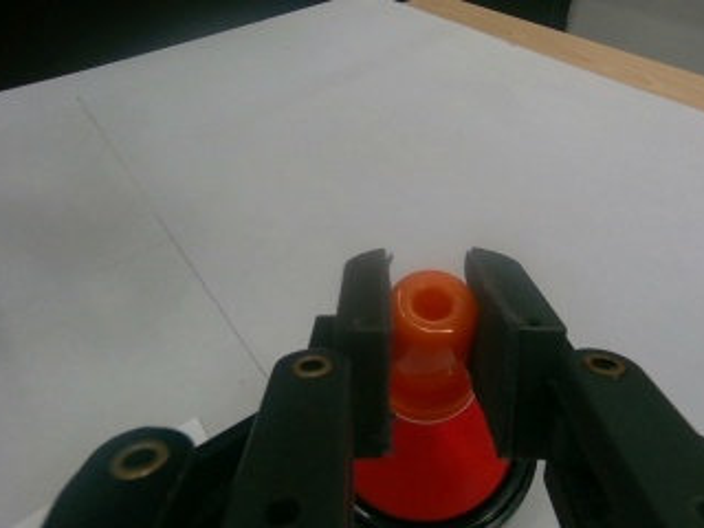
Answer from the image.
The red disc @ x=430, y=467 lies at roughly 13.5 centimetres from the camera.
A straight line from the point at x=427, y=267 to the red disc @ x=430, y=467 would be 9.3 centimetres long.
From the viewpoint of this photo, the point at x=337, y=278 is 20.9 centimetres away.
The image puts the point at x=469, y=489 at a depth of 12.9 centimetres.
In this image, the depth of the point at x=256, y=236 is roughly 23.4 centimetres.
Measured from the camera, the point at x=478, y=199 is 23.9 centimetres away.
Of the pair the point at x=685, y=361 and the point at x=427, y=267, the one farther out is the point at x=427, y=267.
The point at x=623, y=350 sits 16.8 centimetres from the camera.
